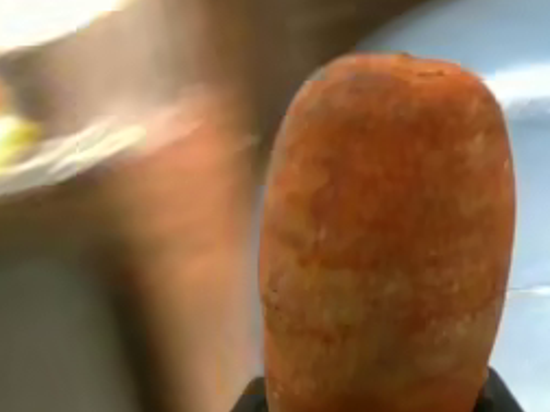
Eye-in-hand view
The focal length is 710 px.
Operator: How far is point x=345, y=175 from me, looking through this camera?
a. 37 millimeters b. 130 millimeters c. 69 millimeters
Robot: c. 69 millimeters
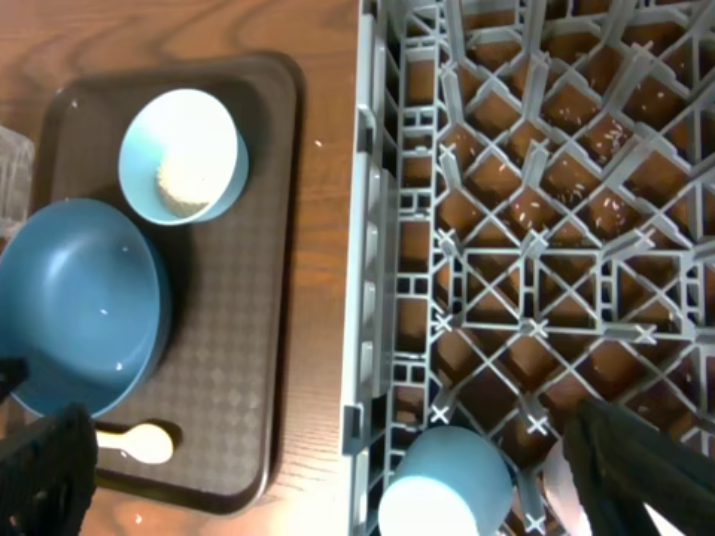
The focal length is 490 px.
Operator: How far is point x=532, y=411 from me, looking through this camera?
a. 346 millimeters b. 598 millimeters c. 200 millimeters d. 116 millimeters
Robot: a. 346 millimeters
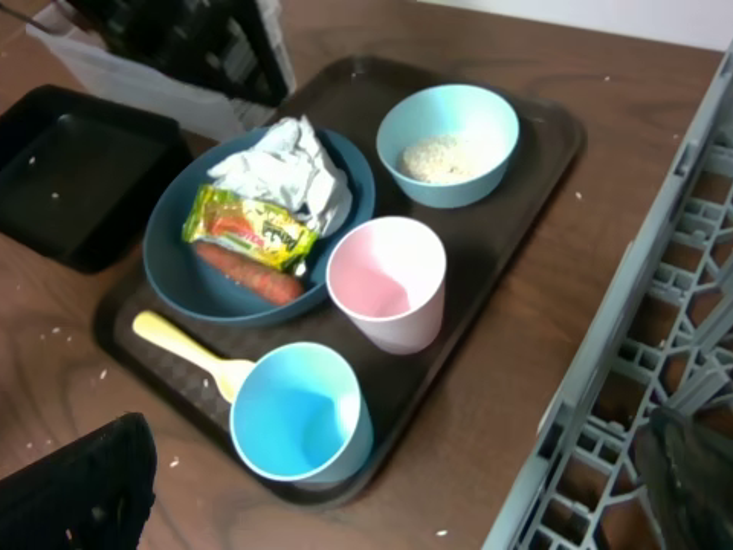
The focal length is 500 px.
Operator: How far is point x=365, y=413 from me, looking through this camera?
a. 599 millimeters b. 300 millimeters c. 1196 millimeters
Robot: b. 300 millimeters
